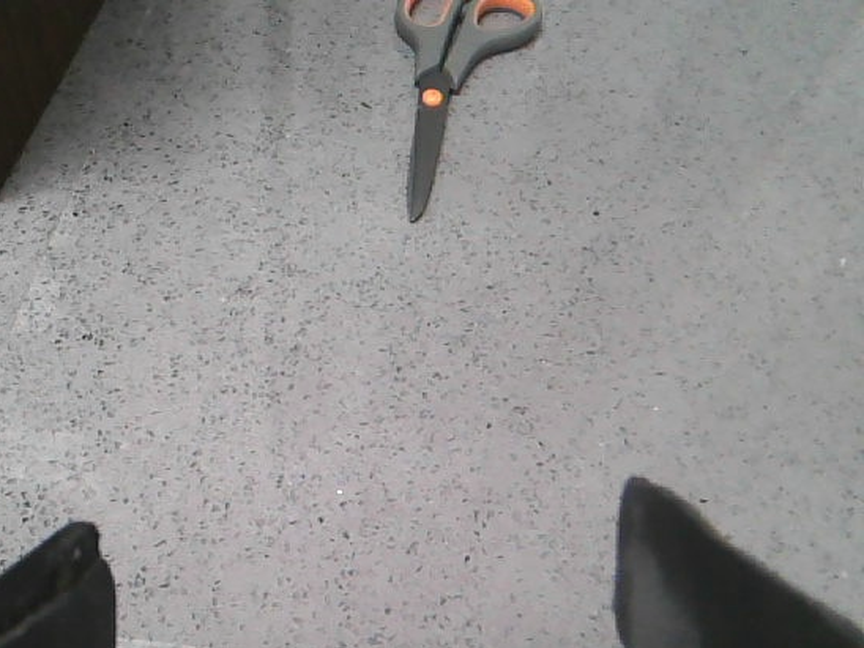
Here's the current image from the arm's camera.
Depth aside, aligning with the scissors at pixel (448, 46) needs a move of 4.5 cm right and 8.2 cm up.
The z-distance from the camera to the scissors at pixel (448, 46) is 42.0 cm.
